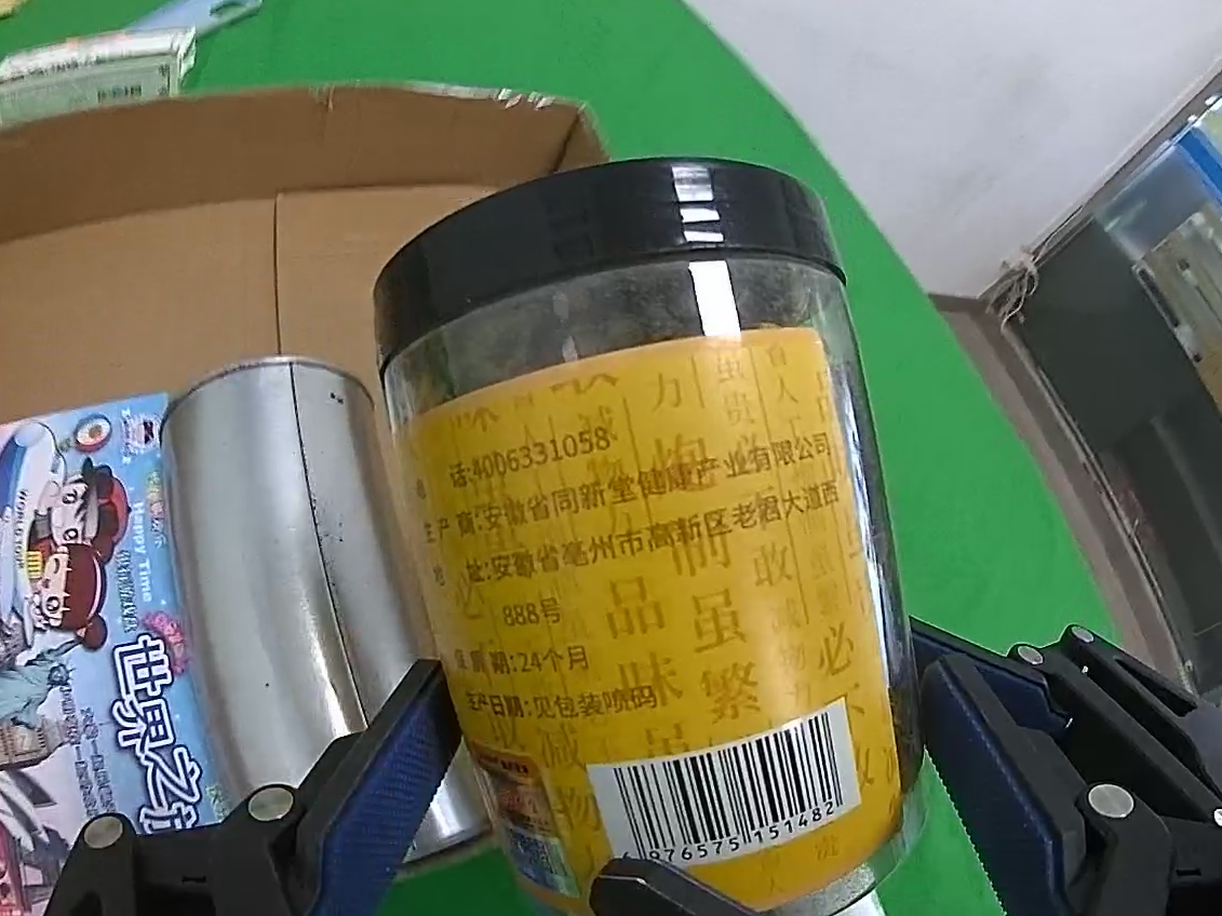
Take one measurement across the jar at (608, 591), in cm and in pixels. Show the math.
Real span ~ 8.0 cm
Endpoints: (432, 623), (891, 540)
Span in the image = sqrt((891 - 432)**2 + (623 - 540)**2) = 466 px
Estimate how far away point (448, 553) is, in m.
0.10
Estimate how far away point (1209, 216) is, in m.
1.75
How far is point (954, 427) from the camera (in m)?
0.57
